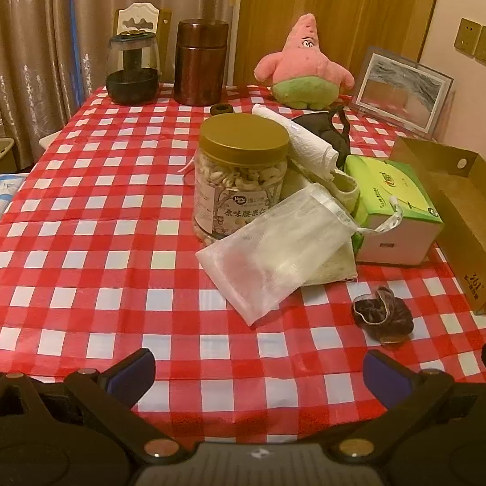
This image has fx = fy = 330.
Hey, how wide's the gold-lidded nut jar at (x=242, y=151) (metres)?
0.088 metres
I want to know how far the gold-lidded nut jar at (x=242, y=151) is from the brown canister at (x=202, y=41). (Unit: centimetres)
45.0 centimetres
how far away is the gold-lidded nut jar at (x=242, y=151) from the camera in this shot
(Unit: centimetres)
28.7 centimetres
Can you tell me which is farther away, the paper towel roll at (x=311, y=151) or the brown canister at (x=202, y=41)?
the brown canister
